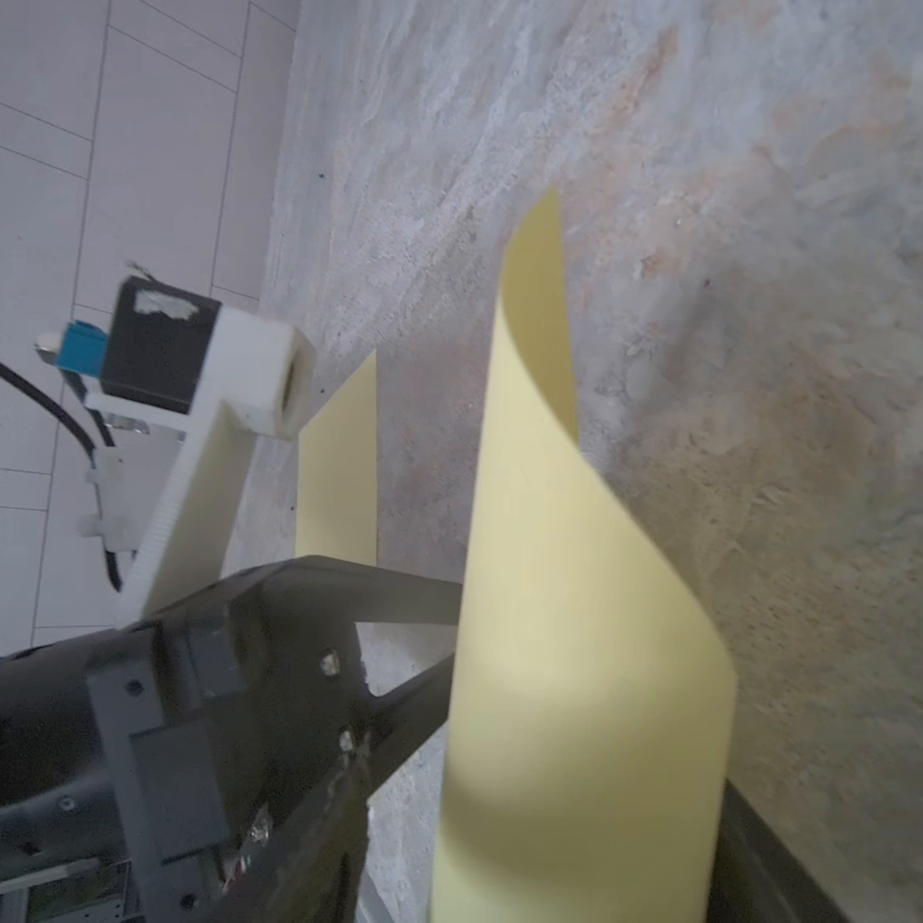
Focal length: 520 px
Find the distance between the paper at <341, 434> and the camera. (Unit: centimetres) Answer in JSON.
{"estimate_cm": 34.9}

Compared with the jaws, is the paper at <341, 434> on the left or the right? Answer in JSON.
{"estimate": "left"}

